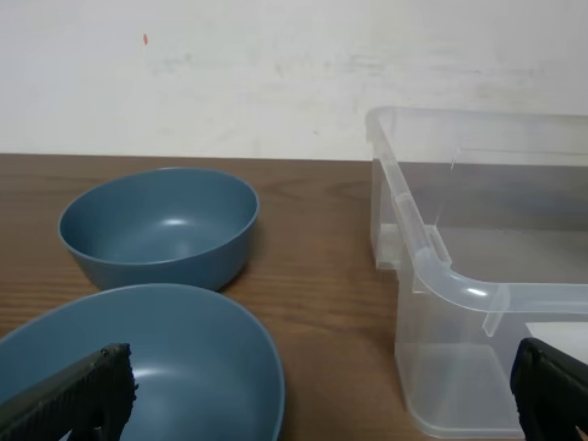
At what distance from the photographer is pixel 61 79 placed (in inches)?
22.12

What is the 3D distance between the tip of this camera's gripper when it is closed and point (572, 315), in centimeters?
13.3

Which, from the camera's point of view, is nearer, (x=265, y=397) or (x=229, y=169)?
(x=265, y=397)

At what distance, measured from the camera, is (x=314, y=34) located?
51.5 centimetres

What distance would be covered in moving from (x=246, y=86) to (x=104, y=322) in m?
0.39

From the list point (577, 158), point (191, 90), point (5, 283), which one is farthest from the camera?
point (191, 90)

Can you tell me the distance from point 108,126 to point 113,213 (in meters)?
0.27

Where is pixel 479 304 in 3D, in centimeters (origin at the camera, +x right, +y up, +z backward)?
(7.7, -3.5, -16.0)

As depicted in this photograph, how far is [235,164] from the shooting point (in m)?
0.59

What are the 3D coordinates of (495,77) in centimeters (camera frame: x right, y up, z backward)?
(27.7, 19.6, -52.9)

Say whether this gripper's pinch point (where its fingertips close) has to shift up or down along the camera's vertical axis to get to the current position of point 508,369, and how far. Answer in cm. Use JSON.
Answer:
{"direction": "down", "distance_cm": 4.0}

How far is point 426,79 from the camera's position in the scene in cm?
53.6

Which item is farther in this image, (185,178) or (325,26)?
(325,26)

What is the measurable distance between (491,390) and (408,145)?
249 mm

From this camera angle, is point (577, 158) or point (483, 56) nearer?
point (577, 158)

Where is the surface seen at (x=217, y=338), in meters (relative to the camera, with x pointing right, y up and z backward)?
(-0.048, -0.075, -0.256)

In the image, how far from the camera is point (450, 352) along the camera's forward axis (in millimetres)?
194

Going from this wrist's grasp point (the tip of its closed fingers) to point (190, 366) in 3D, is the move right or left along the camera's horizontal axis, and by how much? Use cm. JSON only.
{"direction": "left", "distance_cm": 7.2}

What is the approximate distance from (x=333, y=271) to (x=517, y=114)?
237mm

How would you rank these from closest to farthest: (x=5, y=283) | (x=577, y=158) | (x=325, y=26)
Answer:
1. (x=5, y=283)
2. (x=577, y=158)
3. (x=325, y=26)

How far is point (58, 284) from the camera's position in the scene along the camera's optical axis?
35.9 centimetres

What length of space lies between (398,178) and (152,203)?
0.884ft

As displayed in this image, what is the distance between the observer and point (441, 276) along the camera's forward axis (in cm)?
17.0

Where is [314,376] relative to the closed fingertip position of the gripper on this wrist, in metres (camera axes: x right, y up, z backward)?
(0.010, -0.075, -0.181)

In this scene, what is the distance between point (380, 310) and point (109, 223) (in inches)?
10.25

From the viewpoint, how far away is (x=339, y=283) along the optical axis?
14.23 inches

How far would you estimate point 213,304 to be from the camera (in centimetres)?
25.3
